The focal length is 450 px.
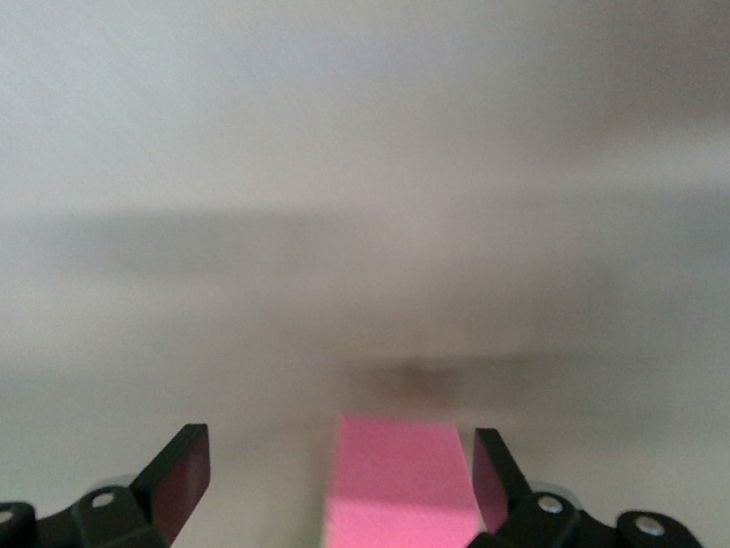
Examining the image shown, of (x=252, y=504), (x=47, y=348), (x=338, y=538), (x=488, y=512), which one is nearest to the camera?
(x=488, y=512)

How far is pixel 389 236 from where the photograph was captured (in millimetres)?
203

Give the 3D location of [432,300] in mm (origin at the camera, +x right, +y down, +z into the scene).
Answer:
(32, 12, 211)

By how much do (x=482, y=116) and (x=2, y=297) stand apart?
0.241 metres

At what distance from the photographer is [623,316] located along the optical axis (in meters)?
0.209

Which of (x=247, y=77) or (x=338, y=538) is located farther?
(x=247, y=77)

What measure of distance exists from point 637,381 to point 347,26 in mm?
212

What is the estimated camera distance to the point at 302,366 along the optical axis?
0.736 ft

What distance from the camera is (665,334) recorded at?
21.1 cm

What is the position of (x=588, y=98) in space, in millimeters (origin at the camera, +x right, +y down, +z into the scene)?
(92, -72, 182)

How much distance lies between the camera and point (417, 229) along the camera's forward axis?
0.202 meters

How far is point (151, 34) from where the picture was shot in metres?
0.183

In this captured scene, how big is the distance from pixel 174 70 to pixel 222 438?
18.0 cm

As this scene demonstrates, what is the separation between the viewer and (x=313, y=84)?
18.6cm

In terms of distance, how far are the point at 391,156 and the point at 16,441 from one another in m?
0.252

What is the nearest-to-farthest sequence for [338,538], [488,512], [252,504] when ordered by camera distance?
1. [488,512]
2. [338,538]
3. [252,504]

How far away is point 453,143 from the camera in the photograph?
190 mm

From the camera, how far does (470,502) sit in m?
0.161

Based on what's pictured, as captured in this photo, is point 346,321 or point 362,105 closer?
point 362,105

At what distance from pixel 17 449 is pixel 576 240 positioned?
310 millimetres

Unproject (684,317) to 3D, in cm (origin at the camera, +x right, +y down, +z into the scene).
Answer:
(15.0, 2.0, 20.8)

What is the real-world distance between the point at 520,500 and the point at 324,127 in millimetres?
154

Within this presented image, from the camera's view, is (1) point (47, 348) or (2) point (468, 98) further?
(1) point (47, 348)
